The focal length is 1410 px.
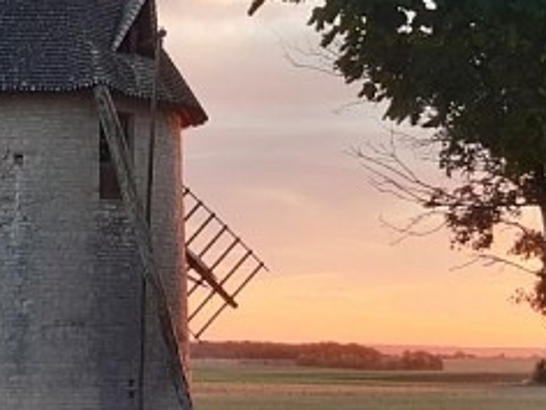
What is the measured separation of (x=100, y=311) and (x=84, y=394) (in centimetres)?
138

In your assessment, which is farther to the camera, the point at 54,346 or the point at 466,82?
the point at 54,346

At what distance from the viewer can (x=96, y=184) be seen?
23.3m

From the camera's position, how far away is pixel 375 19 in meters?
11.1

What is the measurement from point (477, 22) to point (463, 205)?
10715 millimetres

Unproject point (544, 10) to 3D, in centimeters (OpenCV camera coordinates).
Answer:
(194, -141, 1055)

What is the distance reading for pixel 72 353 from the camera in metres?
22.8

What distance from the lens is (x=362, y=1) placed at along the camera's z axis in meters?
10.7

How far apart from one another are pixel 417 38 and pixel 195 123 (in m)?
15.1

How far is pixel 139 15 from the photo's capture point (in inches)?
971

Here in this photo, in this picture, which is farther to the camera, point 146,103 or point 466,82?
point 146,103

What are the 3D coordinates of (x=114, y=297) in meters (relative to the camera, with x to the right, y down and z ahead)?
(-2.62, 1.54, 23.33)

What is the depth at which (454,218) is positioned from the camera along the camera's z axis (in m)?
22.5

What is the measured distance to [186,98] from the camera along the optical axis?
83.0ft

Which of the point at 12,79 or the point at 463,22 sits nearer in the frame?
the point at 463,22

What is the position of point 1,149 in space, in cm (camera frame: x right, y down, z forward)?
(-447, -90, 2293)

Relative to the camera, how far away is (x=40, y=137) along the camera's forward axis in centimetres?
2301

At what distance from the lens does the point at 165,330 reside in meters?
23.4

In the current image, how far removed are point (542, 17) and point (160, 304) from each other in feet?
44.4

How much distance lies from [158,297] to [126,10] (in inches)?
202

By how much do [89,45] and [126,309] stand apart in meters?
4.44
